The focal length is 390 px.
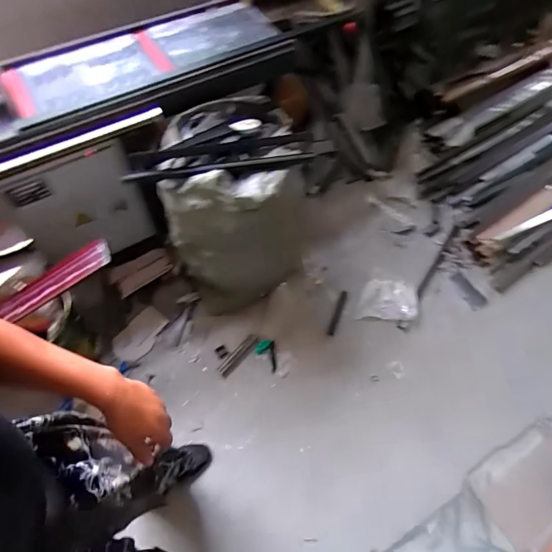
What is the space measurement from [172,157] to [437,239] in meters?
1.271

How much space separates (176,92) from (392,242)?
1087 mm

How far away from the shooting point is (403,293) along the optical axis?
163.6 cm

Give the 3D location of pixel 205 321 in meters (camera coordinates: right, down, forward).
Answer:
(-0.288, 0.185, 1.566)

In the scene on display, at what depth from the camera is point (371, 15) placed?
7.191 ft

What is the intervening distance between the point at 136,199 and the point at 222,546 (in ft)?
3.822

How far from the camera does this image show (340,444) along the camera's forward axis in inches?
54.39

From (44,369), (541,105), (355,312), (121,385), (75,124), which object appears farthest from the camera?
(541,105)

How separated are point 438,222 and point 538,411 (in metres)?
0.886

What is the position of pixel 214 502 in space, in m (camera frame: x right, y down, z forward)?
(-0.202, 0.739, 1.257)

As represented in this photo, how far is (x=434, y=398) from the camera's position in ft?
4.682

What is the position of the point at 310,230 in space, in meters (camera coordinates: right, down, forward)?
(0.152, -0.200, 1.715)

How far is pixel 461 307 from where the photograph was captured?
64.17 inches

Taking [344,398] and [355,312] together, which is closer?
[344,398]

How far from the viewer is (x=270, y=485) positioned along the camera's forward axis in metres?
1.298

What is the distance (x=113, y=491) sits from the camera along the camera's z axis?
53.4 cm

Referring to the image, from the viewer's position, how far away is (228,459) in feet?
4.360

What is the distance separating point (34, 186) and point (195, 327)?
0.737m

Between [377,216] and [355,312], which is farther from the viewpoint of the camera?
[377,216]

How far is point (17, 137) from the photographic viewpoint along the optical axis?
43.43 inches

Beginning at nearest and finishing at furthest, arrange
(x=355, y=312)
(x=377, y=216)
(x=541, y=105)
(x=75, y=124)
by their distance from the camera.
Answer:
(x=75, y=124) < (x=355, y=312) < (x=377, y=216) < (x=541, y=105)

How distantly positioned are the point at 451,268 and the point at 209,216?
46.14 inches
